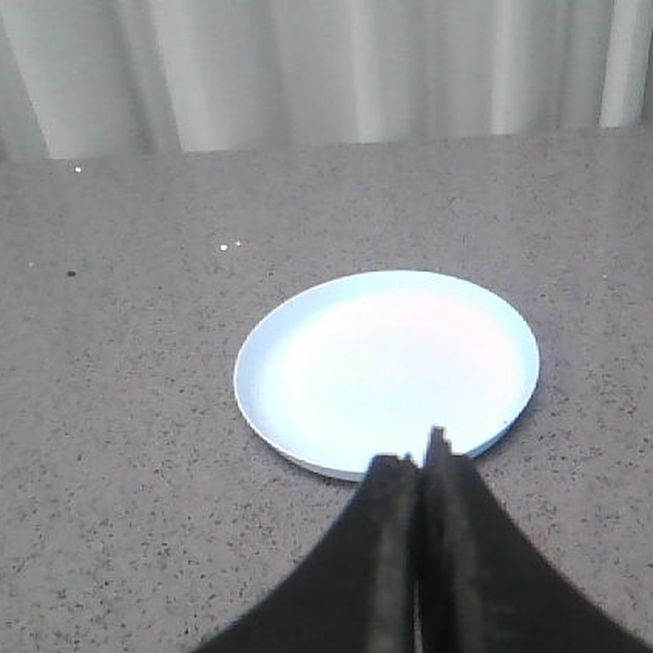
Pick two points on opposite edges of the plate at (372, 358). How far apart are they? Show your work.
Physical size ≈ 18.2 cm
Edge pixels: (238, 401), (534, 340)
Size in pixels = √((534 − 238)² + (401 − 340)²) = 302 px
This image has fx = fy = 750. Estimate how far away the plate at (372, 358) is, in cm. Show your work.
Depth = focal length × physical size ÷ size in pixels = 750 × 18.2 ÷ 302 = 45.2 cm
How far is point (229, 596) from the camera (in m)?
0.36
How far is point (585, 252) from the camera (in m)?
0.57
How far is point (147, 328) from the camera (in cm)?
52.6
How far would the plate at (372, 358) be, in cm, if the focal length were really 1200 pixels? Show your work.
Depth = focal length × physical size ÷ size in pixels = 1200 × 18.2 ÷ 302 = 72.3 cm
